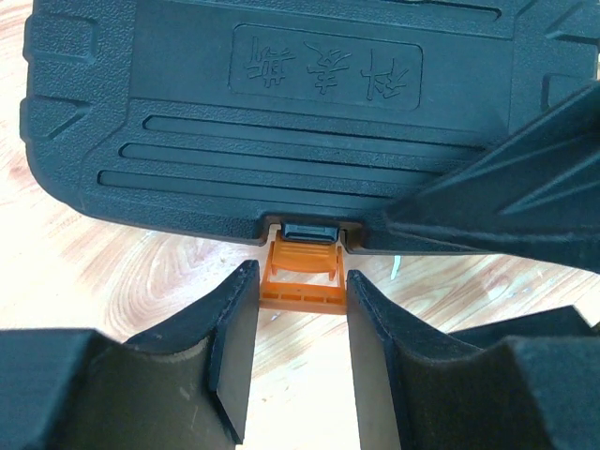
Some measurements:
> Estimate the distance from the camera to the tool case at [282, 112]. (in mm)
about 149 millimetres
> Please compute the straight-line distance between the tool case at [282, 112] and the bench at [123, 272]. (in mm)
about 135 millimetres
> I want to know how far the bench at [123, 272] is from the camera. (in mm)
about 210 millimetres
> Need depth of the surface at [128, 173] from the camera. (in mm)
about 145 millimetres
